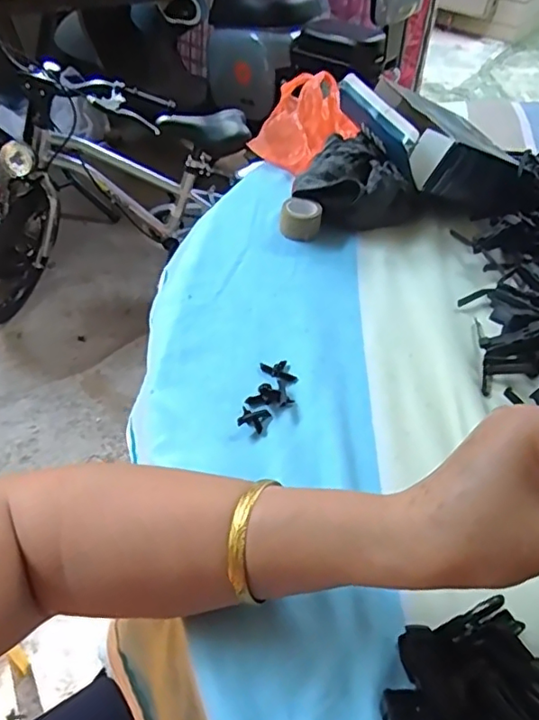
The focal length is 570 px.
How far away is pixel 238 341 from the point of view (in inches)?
16.93

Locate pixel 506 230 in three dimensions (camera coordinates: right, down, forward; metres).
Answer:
(0.218, -0.119, 0.528)

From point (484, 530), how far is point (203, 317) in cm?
28.6

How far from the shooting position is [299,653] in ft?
0.911

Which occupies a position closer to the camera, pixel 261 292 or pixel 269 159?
pixel 261 292

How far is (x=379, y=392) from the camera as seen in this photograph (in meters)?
0.402

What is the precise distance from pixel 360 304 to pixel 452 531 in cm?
27.7

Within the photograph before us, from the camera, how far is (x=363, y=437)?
37.4 centimetres

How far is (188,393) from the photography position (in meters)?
0.392

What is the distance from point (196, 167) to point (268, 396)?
4.154 feet

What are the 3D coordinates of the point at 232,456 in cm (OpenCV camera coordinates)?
(-2.3, 6.1, 36.1)

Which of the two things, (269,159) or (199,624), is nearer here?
(199,624)

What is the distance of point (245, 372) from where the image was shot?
40.8cm

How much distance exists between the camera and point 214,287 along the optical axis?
0.478 meters

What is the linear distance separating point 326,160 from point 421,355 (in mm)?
244

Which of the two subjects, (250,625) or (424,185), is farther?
(424,185)

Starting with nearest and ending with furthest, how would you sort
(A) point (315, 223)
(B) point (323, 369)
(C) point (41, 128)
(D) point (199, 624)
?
1. (D) point (199, 624)
2. (B) point (323, 369)
3. (A) point (315, 223)
4. (C) point (41, 128)

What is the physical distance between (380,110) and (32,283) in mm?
1475

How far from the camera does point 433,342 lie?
0.446 m

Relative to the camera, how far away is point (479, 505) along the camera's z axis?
21.9 cm

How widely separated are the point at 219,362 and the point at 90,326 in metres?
1.404

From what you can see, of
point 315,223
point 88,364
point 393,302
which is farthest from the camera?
point 88,364

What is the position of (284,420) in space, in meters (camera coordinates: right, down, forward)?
(0.010, 0.040, 0.382)
